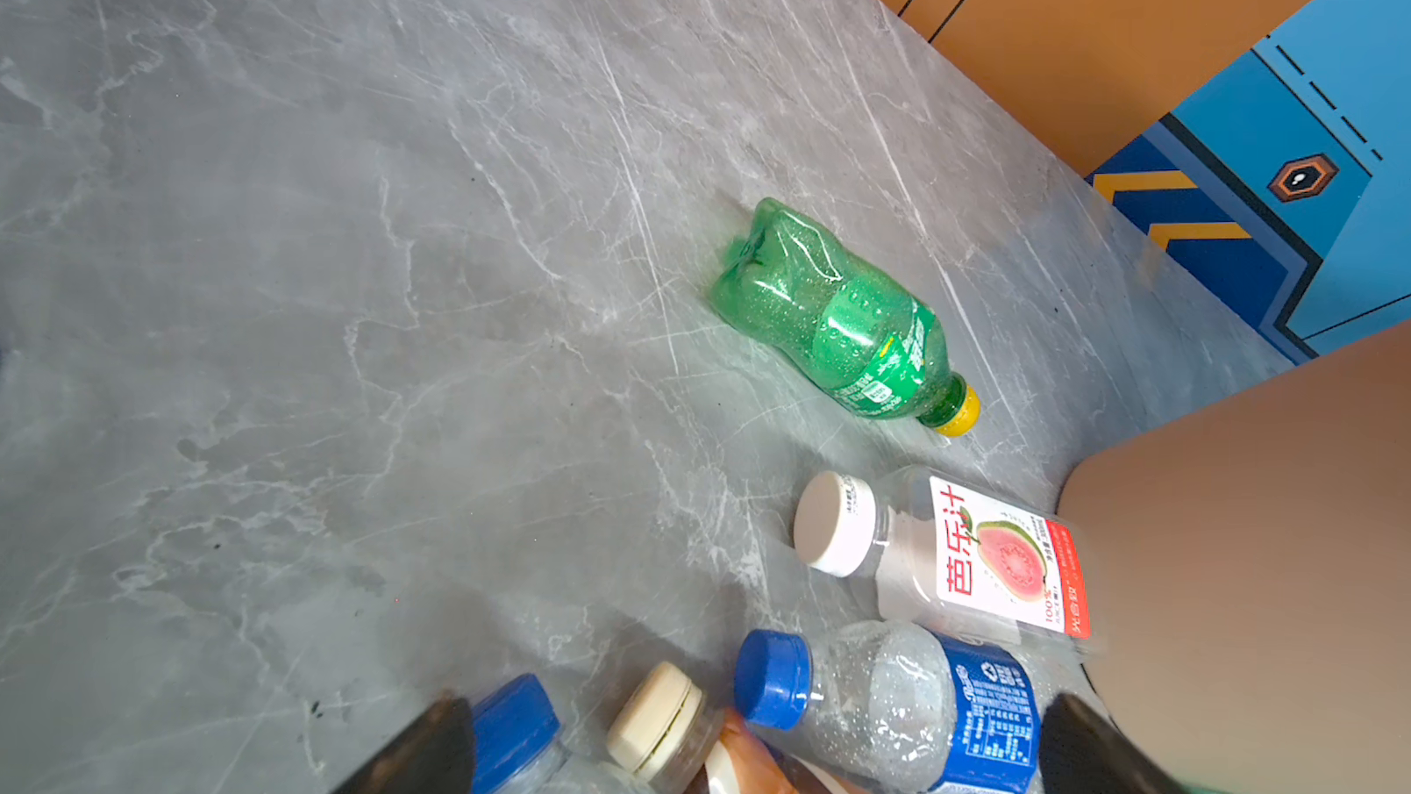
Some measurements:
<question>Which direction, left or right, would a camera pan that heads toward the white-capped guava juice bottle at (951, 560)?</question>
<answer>Right</answer>
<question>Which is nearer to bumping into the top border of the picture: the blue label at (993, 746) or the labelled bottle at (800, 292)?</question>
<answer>The labelled bottle</answer>
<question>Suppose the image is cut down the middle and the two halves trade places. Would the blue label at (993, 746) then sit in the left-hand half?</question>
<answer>Yes</answer>
